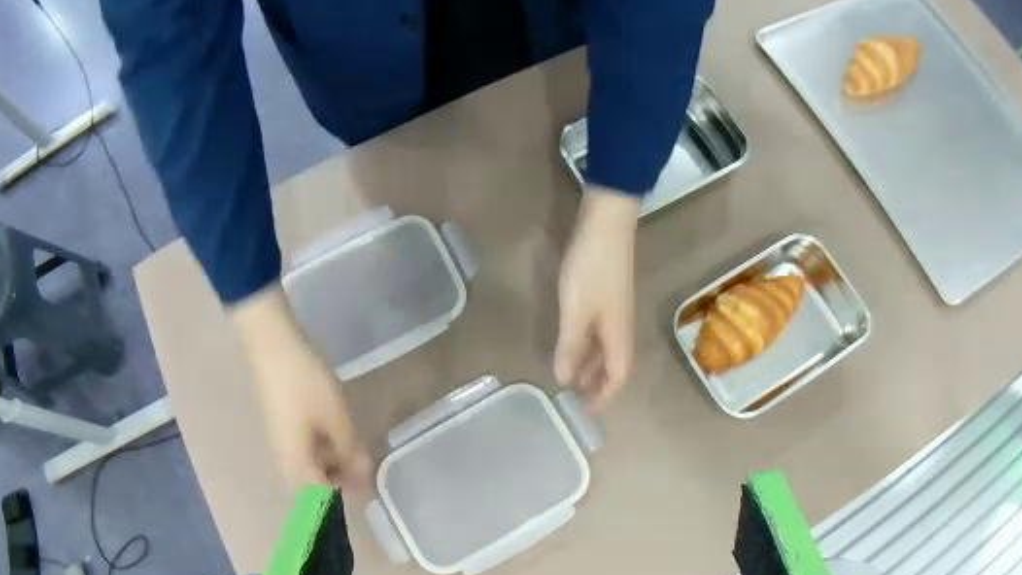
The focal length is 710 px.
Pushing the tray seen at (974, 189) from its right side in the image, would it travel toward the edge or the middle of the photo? The middle
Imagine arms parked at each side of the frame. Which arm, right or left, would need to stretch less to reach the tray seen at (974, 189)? Right
